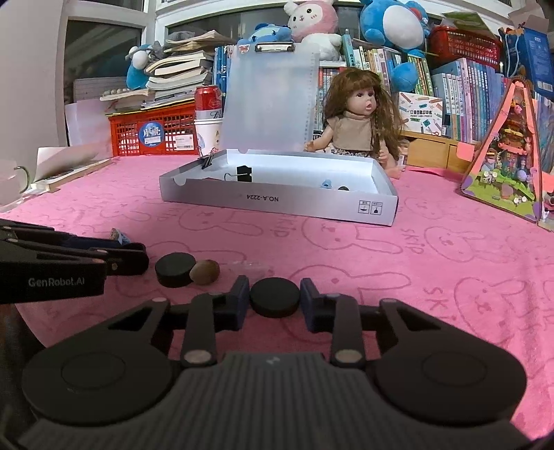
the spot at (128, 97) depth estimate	0.62 meters.
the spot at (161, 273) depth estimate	0.17 meters.
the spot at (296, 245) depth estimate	0.23 meters.
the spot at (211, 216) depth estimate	0.29 meters.
